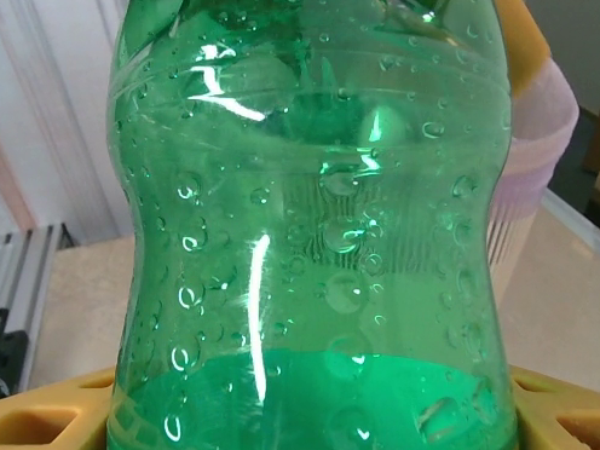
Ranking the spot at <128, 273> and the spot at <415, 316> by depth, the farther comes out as the spot at <128, 273>.
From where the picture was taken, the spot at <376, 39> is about 2.7 in away.
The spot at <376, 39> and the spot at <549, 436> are 2.4 in apart.
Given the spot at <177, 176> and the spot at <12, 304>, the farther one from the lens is the spot at <12, 304>.
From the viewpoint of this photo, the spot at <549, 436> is 2.5 in away.
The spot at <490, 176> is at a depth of 3.2 in.
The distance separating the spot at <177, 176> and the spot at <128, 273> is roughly 24.4 in.
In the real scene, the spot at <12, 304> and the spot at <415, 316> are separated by 26.5 in, point to point.
